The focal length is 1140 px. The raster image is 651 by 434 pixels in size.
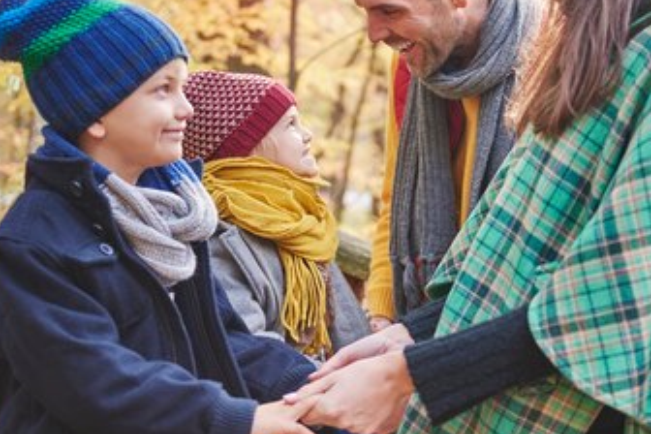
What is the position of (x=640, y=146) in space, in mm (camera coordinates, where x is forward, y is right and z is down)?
(1702, 478, -108)

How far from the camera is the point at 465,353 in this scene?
5.85ft

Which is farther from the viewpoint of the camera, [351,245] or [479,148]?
[351,245]

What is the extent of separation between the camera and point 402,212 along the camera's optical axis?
2.93 metres

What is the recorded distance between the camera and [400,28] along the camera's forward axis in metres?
2.72

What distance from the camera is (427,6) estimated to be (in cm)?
272

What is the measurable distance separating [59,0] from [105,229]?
1.43 feet

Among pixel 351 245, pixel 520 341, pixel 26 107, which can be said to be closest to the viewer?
pixel 520 341

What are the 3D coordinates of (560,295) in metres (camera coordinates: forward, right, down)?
(1.73, 0.36, 0.12)

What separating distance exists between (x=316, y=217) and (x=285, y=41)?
4.66 metres

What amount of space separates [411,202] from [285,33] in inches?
170

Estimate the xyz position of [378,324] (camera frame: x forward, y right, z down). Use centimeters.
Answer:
(301, 14, 28)

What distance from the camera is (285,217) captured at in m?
2.73

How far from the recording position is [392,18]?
8.95 ft

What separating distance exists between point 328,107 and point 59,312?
787 centimetres

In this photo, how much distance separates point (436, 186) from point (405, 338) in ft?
2.74

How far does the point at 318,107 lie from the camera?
9.82 meters

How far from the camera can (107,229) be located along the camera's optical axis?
6.61 feet

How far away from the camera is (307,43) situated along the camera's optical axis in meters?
8.20

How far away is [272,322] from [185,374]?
2.38 feet

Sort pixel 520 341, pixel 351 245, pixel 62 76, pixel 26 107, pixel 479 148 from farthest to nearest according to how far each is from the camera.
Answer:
pixel 26 107, pixel 351 245, pixel 479 148, pixel 62 76, pixel 520 341

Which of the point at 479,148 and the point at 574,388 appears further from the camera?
the point at 479,148
